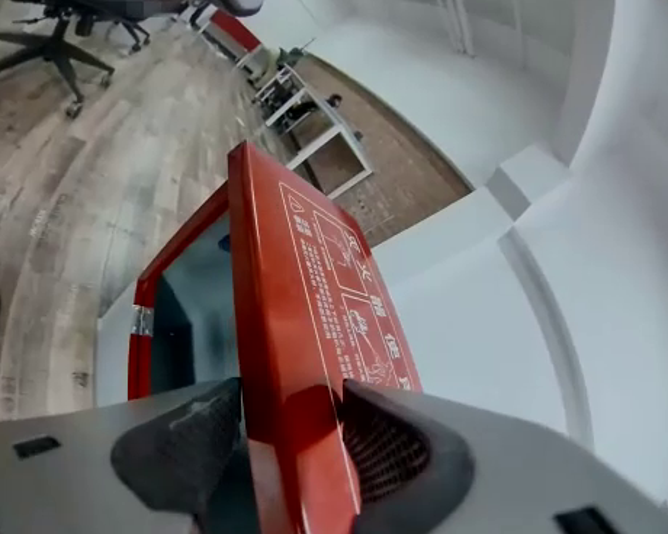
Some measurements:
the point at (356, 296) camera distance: 183 millimetres.
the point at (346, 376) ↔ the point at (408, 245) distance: 1918 millimetres.
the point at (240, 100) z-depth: 2176 millimetres.
